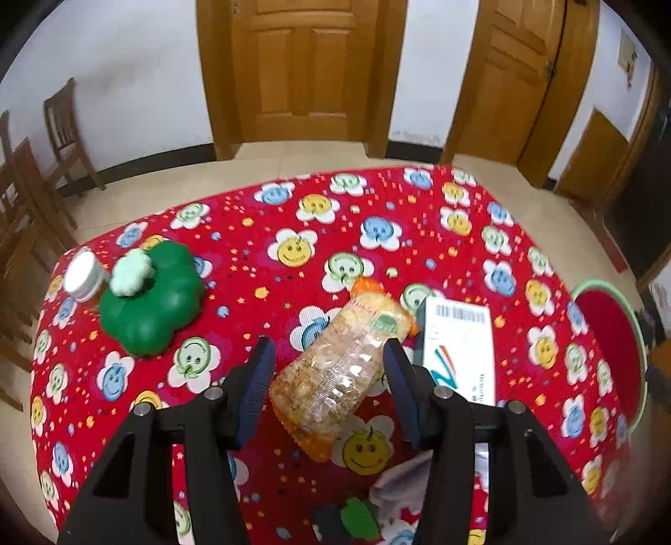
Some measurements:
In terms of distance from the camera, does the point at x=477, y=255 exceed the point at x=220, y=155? Nope.
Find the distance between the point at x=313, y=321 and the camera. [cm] 16.2
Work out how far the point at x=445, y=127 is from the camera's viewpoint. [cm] 118.5
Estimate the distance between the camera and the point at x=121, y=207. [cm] 108.9
